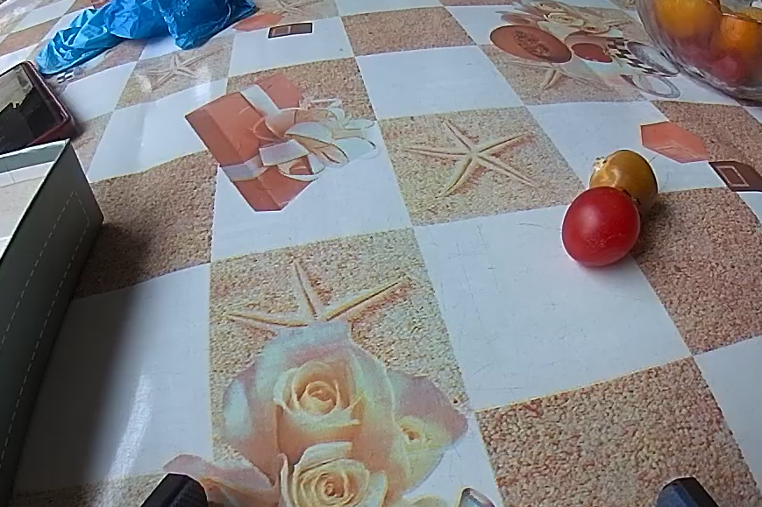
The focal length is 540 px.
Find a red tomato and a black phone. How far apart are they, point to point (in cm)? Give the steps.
Red tomato: pixel (603, 220), depth ~ 14.3 cm
Black phone: pixel (14, 114), depth ~ 21.8 cm
Difference in the image plane ~ 29.6 cm
Depth difference = 21.8 - 14.3 = 7.5 cm
Straight-line distance = sqrt(difference in the image plane**2 + depth difference**2) = sqrt(29.6**2 + 7.5**2) = 30.5 cm
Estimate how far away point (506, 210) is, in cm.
17.3
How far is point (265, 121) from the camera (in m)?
0.21
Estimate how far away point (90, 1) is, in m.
0.37
